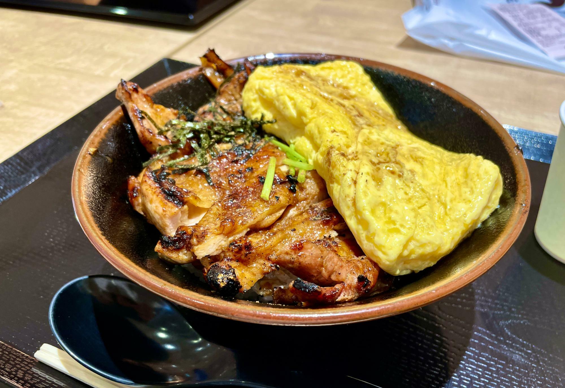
Could you tell me the width of the green herb garnish near (206, 138)? I need it in centimetres. Leave out the unit.
Answer: 4
For the rolled omelet near (375, 163) and the brown glazed bowl rim, which is farther from the camera?
Answer: rolled omelet
Check the length of the green herb garnish near (206, 138). I need it in centimetres. Leave out the unit.
Answer: 7
From end to end, how long is the brown glazed bowl rim? I need it in centimetres. Leave out the unit.
Answer: 16
The green herb garnish near (206, 138) or the grilled chicken piece near (240, 208), farther from camera?
Answer: green herb garnish
